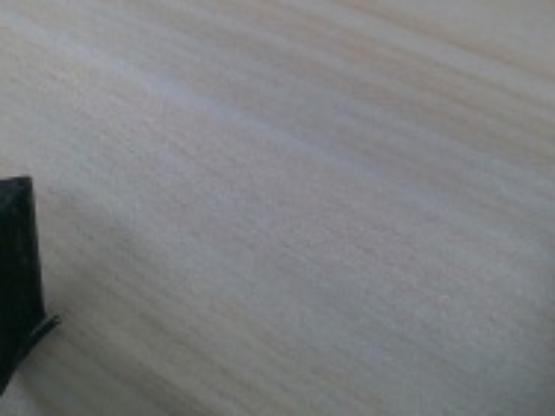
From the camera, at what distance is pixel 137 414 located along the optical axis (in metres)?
0.094

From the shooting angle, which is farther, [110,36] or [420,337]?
[110,36]

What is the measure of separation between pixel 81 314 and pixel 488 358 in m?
0.061

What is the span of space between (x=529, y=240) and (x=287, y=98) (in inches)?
1.85

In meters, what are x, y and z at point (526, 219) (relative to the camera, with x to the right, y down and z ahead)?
(0.041, 0.002, 0.105)

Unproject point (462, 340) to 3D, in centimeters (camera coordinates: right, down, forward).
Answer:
(2.8, 2.0, 9.8)

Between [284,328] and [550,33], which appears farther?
[550,33]

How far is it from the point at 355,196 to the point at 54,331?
52mm

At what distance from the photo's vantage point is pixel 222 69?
0.117 m

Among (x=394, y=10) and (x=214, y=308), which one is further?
(x=394, y=10)

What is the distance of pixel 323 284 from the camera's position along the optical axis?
10.1 cm

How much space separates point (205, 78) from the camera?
4.57 inches

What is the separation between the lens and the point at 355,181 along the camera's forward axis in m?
0.108

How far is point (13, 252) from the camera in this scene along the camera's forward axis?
2.99 inches

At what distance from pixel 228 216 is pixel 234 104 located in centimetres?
2.1

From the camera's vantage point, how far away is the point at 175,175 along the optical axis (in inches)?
4.27

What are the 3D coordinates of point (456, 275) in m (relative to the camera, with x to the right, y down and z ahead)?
(0.028, 0.010, 0.102)

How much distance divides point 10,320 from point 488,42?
0.308 feet

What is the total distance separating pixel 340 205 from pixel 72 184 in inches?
1.78

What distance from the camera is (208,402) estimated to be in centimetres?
9.5

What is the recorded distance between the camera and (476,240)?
0.104 m
